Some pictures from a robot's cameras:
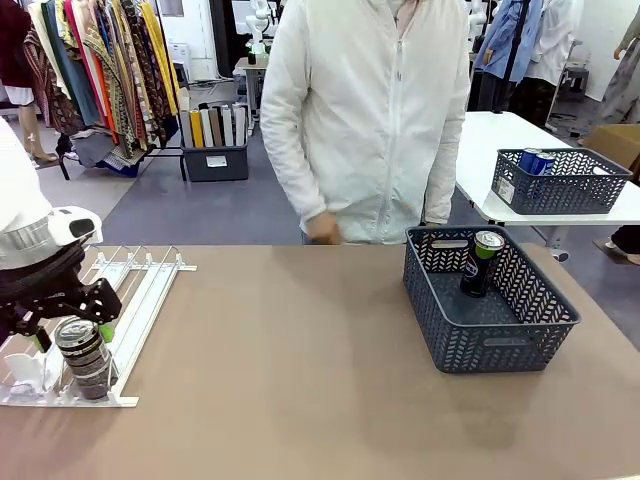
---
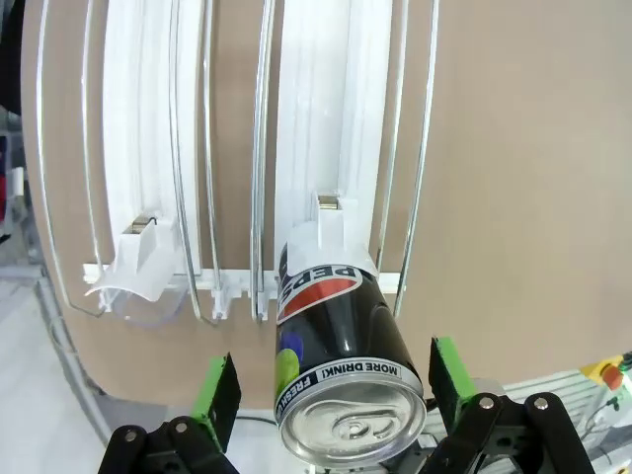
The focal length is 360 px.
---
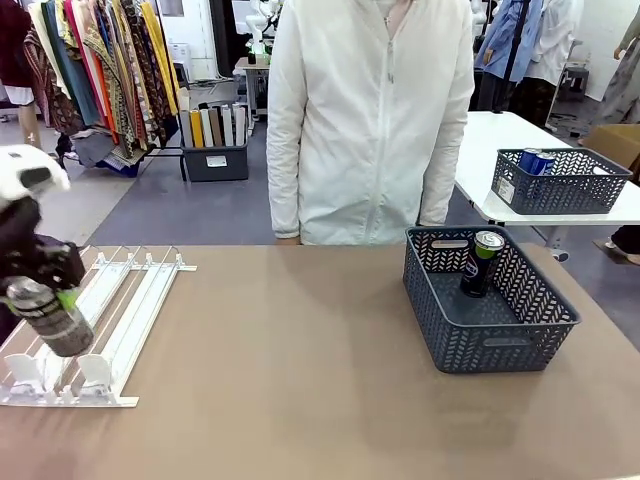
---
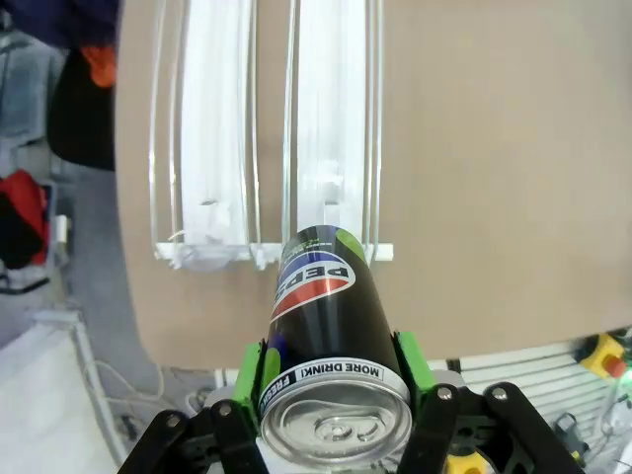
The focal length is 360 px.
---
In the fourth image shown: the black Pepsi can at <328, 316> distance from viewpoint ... 132 millimetres
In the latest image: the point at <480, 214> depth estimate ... 362 millimetres
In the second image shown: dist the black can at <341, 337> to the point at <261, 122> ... 144 millimetres
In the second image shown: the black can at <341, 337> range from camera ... 124 millimetres
